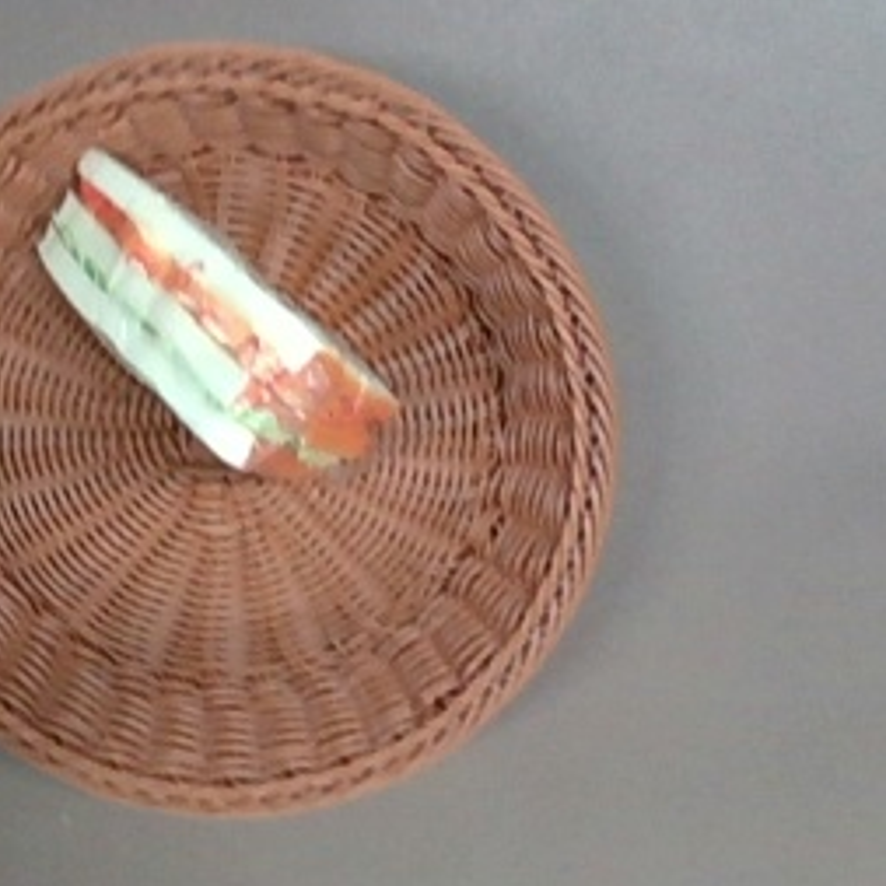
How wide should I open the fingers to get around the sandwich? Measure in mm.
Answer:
Roughly 53 mm
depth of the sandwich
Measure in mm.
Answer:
Roughly 475 mm
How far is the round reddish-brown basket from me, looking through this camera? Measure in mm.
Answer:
Roughly 525 mm
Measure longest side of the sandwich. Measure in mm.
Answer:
Roughly 143 mm
